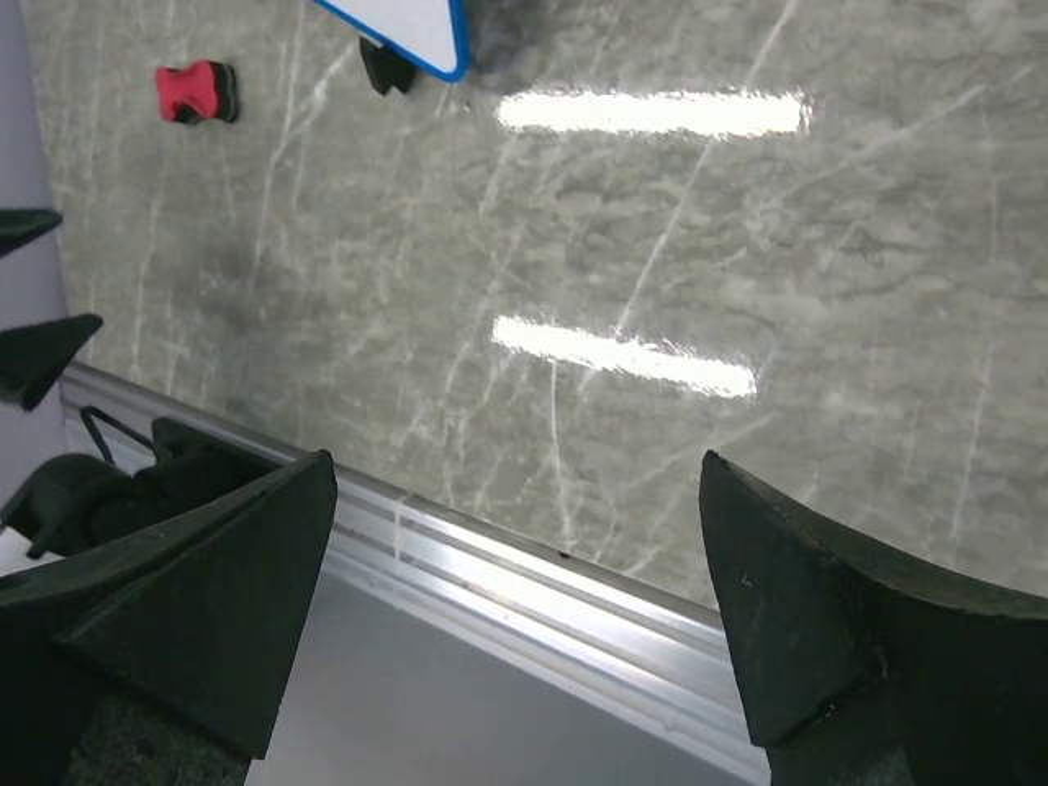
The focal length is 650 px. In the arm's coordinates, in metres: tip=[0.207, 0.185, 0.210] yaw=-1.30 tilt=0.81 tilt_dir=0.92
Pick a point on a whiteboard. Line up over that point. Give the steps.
Whiteboard: at (423, 31)
Going straight down, the gripper lands at: (751, 338)
Error right in the picture ≈ -0.166 m
Error up in the picture ≈ 0.149 m
Picture right, in the arm's axes = (cos(yaw), sin(yaw)) = (cos(-1.30), sin(-1.30)) = (0.267, -0.964)
Picture up, in the arm's axes = (-sin(yaw), cos(yaw)) = (0.964, 0.267)
Move = error right × picture right + error up × picture up = -0.166 × (0.267, -0.964) + 0.149 × (0.964, 0.267) = (0.099, 0.200) m
Target = tip + move = (0.207, 0.185) + (0.099, 0.200) = (0.306, 0.385) m
Distance to move = √(0.099² + 0.200²) = 0.223 m
Lined up already (within 0.02 m)? 0.223 ≥ 0.02, so no
